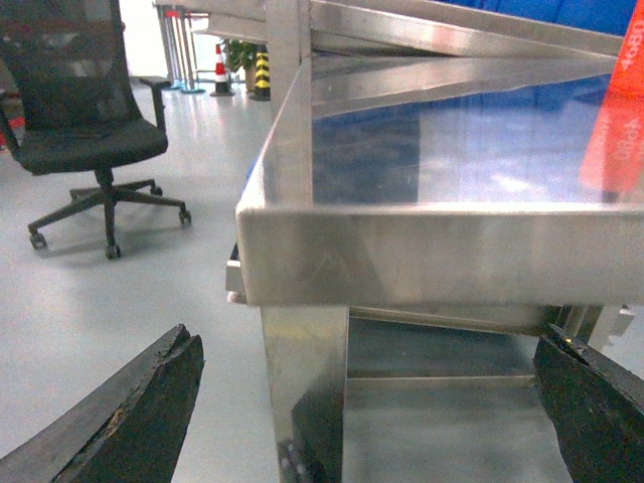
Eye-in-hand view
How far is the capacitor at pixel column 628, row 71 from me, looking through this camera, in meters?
0.332
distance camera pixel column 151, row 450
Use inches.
3.0
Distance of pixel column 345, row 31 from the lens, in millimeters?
621
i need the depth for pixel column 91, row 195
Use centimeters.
173.0
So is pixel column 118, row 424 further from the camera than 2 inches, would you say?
Yes.
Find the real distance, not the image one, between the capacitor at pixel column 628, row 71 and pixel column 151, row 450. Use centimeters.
42.3
